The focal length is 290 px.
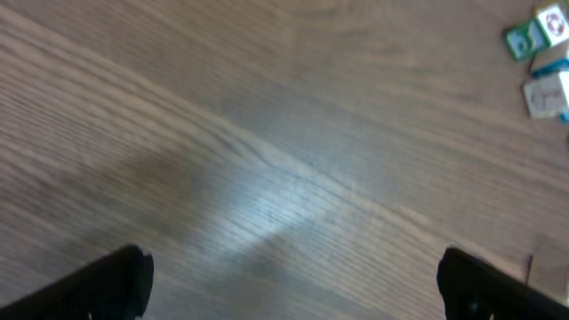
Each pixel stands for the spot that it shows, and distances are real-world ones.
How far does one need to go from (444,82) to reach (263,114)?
15.9 centimetres

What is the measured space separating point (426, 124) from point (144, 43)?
0.209 m

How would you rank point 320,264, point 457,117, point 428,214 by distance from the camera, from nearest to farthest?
point 320,264
point 428,214
point 457,117

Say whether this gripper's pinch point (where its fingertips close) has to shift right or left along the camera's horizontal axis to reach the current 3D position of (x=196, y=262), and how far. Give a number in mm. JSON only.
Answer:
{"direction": "left", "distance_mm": 51}

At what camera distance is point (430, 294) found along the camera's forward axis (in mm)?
201

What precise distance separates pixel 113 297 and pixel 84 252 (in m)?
0.096

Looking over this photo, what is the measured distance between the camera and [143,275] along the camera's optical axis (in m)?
0.092

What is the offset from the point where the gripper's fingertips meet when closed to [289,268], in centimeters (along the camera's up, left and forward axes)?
(-3.3, -0.3, 8.4)

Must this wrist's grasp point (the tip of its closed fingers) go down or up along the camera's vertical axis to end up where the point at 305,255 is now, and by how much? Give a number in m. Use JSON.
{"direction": "down", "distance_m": 0.026}

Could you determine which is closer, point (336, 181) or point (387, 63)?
point (336, 181)

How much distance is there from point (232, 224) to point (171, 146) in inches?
2.35

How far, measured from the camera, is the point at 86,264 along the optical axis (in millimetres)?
151

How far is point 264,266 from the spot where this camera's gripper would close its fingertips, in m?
0.086

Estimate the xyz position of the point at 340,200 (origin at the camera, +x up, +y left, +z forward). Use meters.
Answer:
(-0.027, -0.037, 0.196)

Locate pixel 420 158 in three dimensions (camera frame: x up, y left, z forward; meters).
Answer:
(0.002, -0.102, 0.219)

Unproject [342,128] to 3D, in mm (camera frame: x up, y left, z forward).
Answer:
(23, -41, 206)

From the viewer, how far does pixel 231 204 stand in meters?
0.176

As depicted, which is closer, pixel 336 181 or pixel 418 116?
pixel 336 181

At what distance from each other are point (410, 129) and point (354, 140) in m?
0.050

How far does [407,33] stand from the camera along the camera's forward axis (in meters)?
0.238

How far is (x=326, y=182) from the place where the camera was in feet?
0.640

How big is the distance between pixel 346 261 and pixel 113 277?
0.478 feet

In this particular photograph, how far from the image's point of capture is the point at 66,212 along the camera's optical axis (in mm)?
153

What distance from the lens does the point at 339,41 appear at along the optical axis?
0.718 ft

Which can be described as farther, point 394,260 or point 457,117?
point 457,117

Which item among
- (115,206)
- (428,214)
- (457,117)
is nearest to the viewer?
(115,206)

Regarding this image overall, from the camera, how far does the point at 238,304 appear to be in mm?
168
